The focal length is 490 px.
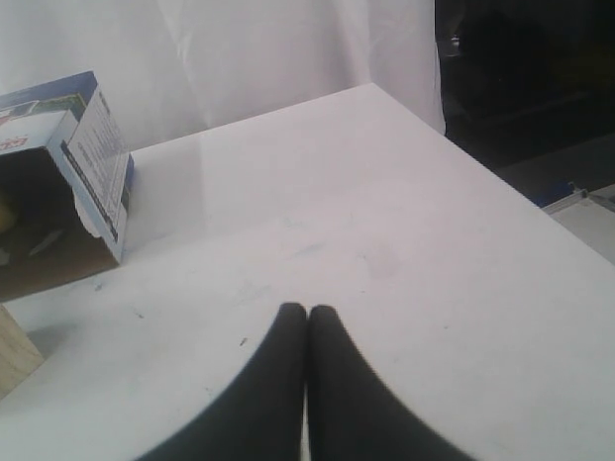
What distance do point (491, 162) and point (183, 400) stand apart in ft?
6.83

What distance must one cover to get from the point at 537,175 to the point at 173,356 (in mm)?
1919

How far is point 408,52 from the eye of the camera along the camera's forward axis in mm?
820

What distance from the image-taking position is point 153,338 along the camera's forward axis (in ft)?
1.26

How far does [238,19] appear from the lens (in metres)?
0.74

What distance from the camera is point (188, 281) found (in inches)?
17.24

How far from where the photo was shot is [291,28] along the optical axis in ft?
2.52

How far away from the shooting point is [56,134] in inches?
16.73

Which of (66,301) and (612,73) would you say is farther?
(612,73)

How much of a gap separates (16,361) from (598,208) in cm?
166.8

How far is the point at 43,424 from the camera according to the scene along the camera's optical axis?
336mm

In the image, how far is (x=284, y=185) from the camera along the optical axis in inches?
21.89

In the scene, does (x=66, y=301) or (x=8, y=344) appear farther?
(x=66, y=301)

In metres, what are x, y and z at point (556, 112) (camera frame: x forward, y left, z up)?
(2.114, -1.076, 0.513)

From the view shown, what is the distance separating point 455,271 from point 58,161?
33.3 centimetres

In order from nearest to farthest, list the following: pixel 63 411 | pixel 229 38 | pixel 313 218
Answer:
1. pixel 63 411
2. pixel 313 218
3. pixel 229 38

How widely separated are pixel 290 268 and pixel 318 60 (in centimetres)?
49.7

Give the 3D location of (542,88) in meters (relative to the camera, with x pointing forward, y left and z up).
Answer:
(2.055, -0.989, 0.600)

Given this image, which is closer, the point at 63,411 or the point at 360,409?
the point at 360,409

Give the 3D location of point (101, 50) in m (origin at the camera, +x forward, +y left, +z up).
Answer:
(0.719, 0.305, 0.266)

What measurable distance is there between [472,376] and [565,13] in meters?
2.09

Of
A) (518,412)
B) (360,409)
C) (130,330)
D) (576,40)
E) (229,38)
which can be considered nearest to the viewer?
(360,409)

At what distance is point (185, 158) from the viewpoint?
0.69 meters
